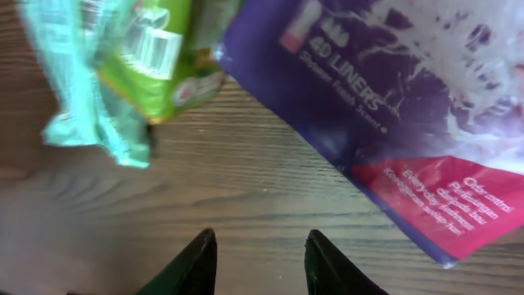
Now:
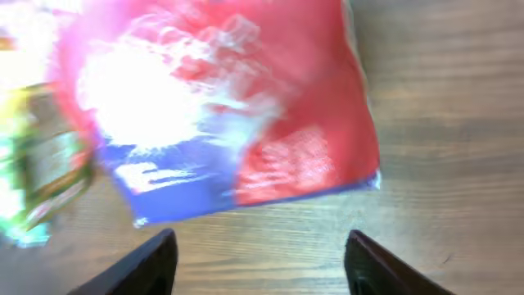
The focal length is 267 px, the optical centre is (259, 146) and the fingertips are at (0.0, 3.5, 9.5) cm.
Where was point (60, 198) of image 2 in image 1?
[201, 85]
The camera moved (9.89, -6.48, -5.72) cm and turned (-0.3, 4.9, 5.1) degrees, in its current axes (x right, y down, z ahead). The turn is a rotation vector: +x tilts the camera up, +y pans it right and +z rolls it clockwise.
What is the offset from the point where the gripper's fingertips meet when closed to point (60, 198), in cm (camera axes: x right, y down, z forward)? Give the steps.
Same point in image 1: (201, 85)
Lens distortion: small
Without the rotation = (201, 85) rotated by (0.3, -4.9, -5.1) degrees = (171, 89)
Disparity in x = 171 - 60 = 111 px
Pixels from centre = 171 - 259 = -88 px
Depth = (focal length * move right - pixels from centre * move ahead) / disparity = (267 * 9.89 - (-88) * (-5.72)) / 111 = (2640.63 - 503.36) / 111 = 2137.27 / 111 = 19.3 cm
Right of the camera ~ -14.6 cm
Down from the camera ~ 3.8 cm
Offset = (right, down, depth) - fingertips = (-14.6, 3.8, 19.3) - (0.0, 3.5, 9.5) = (-14.6, 0.3, 9.8) cm
Would the fingertips close on that exact spot? no
